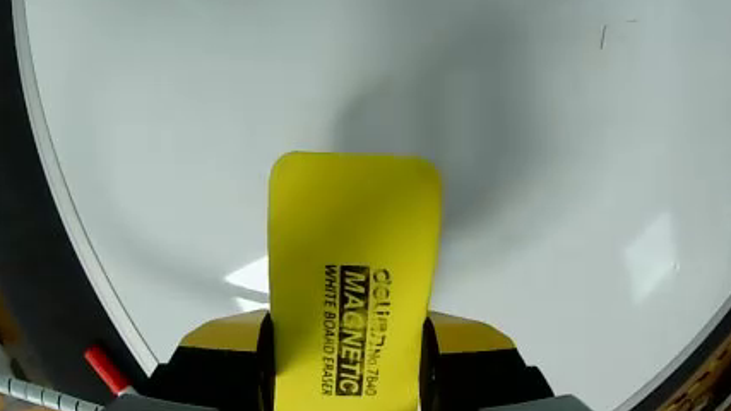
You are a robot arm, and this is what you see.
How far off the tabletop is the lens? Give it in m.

approx. 0.171 m

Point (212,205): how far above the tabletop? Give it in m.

approx. 0.000 m

